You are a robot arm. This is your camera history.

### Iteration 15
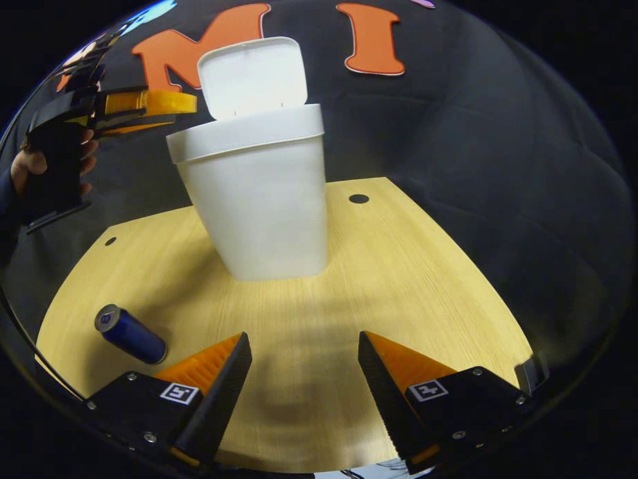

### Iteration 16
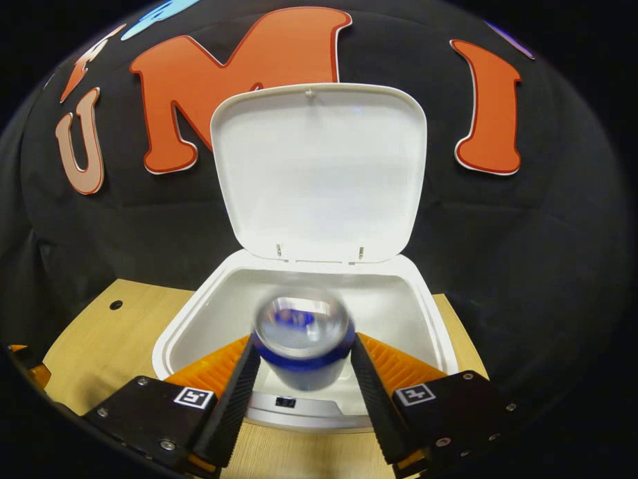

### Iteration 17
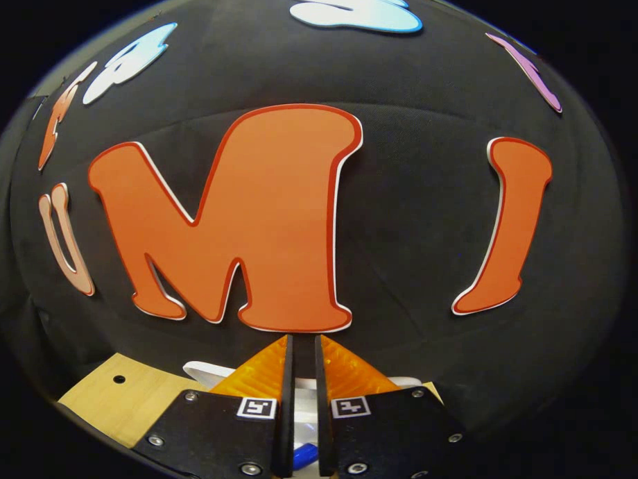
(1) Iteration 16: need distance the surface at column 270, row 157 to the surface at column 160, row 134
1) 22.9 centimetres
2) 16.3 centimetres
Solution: 1
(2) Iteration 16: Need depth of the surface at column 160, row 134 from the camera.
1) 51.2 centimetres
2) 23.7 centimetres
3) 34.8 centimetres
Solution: 2

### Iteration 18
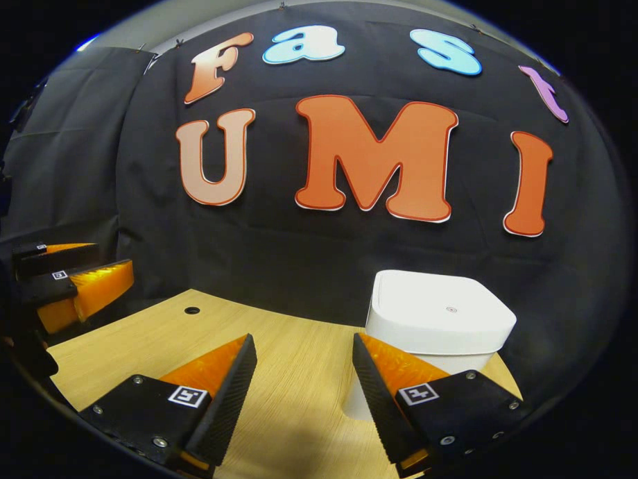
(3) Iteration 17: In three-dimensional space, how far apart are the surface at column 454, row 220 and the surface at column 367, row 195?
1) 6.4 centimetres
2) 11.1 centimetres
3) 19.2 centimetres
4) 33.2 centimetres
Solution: 2
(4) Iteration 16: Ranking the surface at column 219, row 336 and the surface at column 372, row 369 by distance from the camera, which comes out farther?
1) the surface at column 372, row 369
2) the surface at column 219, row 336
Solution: 2
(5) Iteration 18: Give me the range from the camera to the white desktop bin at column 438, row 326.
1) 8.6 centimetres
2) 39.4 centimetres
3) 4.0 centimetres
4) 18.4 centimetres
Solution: 4
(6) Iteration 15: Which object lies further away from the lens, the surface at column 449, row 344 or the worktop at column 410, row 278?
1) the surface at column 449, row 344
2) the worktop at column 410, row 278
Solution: 2
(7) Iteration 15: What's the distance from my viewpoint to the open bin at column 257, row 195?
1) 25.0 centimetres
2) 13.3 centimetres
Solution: 1
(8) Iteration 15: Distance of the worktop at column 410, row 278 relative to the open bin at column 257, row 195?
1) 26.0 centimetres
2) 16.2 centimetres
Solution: 1
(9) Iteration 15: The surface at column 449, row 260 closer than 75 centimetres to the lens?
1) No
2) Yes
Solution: 2
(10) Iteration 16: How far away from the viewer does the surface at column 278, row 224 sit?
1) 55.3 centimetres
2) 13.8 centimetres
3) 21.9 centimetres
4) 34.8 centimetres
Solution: 3
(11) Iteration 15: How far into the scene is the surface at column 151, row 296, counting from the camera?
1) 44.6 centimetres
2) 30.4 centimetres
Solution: 2
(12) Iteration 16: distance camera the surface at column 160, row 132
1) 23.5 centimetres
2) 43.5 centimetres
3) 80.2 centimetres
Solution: 1
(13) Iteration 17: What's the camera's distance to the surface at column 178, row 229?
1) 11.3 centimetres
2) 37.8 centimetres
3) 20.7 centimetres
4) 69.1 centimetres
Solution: 3
